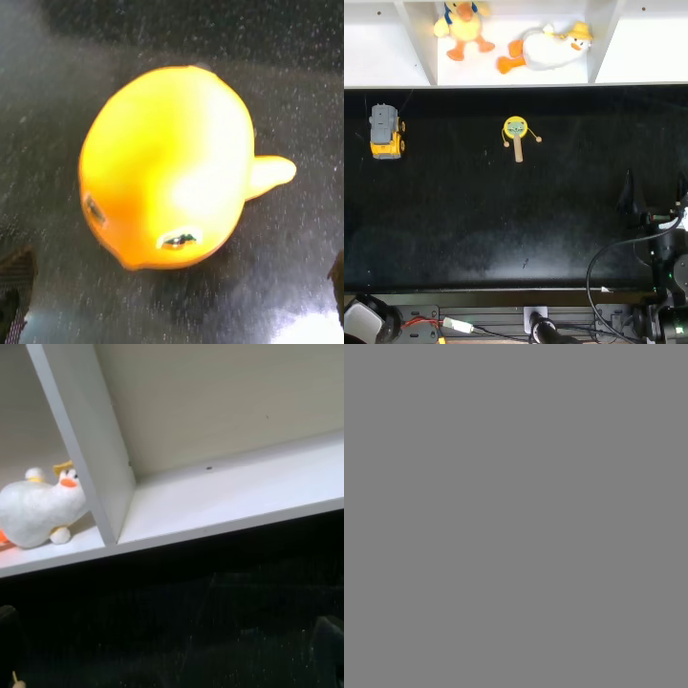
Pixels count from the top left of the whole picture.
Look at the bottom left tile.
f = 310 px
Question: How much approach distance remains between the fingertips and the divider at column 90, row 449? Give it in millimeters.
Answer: 231 millimeters

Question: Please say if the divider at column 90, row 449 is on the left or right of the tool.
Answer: left

